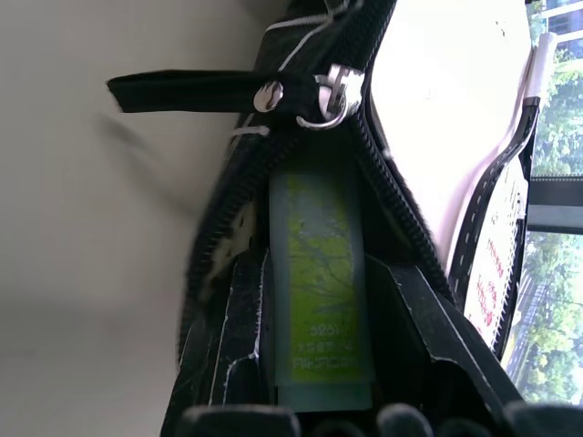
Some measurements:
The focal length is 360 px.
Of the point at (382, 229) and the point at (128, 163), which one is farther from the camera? point at (128, 163)
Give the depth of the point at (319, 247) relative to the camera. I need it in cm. 7.9
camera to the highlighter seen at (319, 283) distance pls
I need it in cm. 7.7
